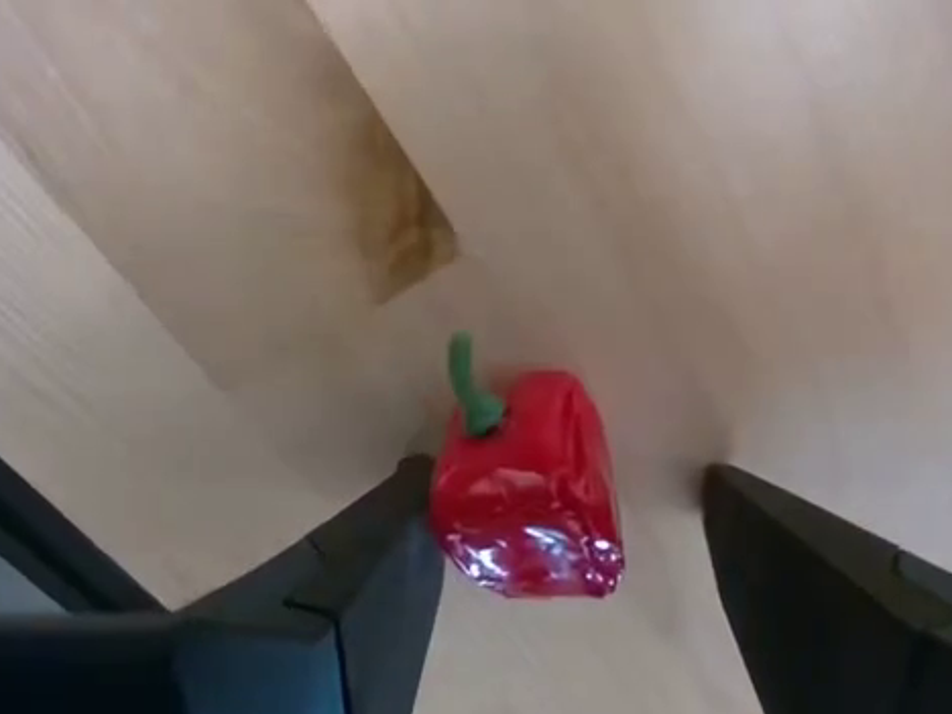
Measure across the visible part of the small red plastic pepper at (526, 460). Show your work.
Real size ≈ 3.0 cm
Edges: (526, 373), (526, 595)
Size in the image = 595 − 373 = 222 px
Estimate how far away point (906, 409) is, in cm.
9.7
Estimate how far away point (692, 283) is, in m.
0.090
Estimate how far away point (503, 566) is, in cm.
8.4
